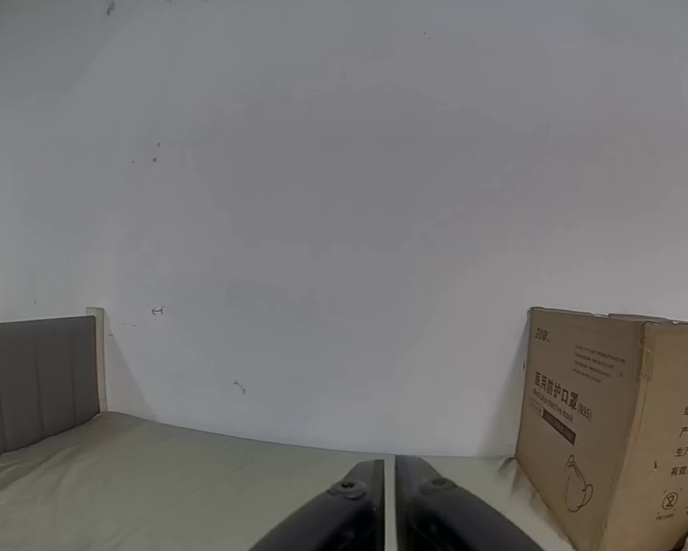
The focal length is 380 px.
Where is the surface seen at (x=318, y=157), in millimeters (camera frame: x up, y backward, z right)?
(382, -1201, -88)

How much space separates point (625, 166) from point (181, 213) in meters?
1.562

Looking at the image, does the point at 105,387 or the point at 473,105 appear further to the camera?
the point at 105,387

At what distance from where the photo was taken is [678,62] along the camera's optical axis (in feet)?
3.316

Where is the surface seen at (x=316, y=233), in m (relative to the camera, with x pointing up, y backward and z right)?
(0.131, -1.190, -0.087)

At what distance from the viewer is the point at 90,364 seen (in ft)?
3.884

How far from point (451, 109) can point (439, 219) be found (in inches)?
14.95

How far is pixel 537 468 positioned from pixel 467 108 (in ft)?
3.710

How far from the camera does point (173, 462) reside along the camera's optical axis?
3.032 ft

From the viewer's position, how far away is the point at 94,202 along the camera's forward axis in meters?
1.327

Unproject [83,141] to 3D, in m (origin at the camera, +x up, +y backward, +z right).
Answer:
(0.584, -1.359, -1.142)

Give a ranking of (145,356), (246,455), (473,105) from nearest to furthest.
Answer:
(246,455)
(473,105)
(145,356)

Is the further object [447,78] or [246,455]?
[447,78]

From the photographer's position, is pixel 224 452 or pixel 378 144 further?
pixel 378 144

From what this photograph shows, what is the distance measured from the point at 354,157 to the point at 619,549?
1256mm

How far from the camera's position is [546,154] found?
1.093m

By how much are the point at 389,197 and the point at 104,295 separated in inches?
44.05

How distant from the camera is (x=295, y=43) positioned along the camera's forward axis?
1239 mm

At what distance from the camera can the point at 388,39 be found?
1190 millimetres

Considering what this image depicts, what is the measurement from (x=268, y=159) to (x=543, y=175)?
90.4 centimetres

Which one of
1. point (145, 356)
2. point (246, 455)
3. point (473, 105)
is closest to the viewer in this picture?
point (246, 455)

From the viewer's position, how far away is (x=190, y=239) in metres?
1.252

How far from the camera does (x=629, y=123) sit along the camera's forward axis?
1.048 metres
